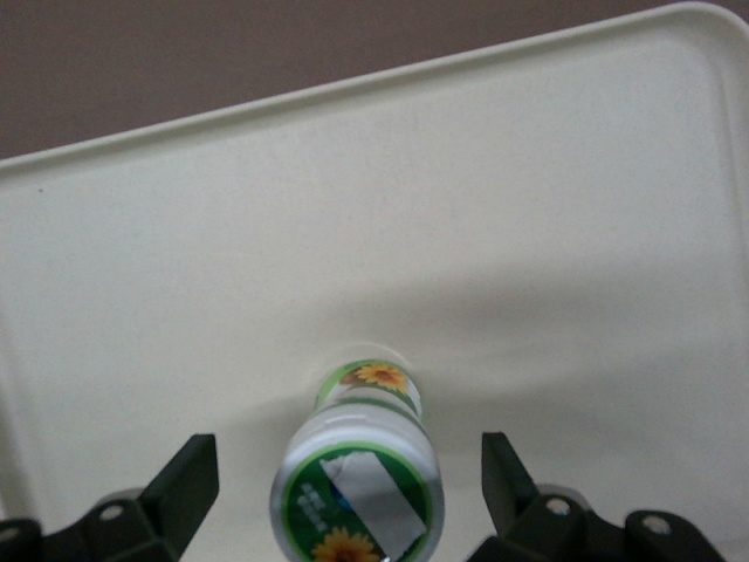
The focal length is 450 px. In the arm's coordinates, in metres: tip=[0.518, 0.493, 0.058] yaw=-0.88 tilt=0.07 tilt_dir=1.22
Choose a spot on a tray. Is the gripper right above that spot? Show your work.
Tray: pixel (516, 216)
Going straight down, the gripper lands at: (351, 436)
Error right in the picture: about 0.072 m
Error up in the picture: about 0.078 m
Picture right, in the arm's axes = (cos(yaw), sin(yaw)) = (cos(-0.88), sin(-0.88)) = (0.637, -0.771)
Picture up, in the arm's axes = (-sin(yaw), cos(yaw)) = (0.771, 0.637)
Move = error right * picture right + error up * picture up = 0.072 * (0.637, -0.771) + 0.078 * (0.771, 0.637) = (0.106, -0.006) m
New position = tip + move = (0.518, 0.493) + (0.106, -0.006) = (0.624, 0.487) m
Distance to move = sqrt(0.106^2 + (-0.006)^2) = 0.106 m
Lined up (within 0.02 m)? 0.106 >= 0.02, so no
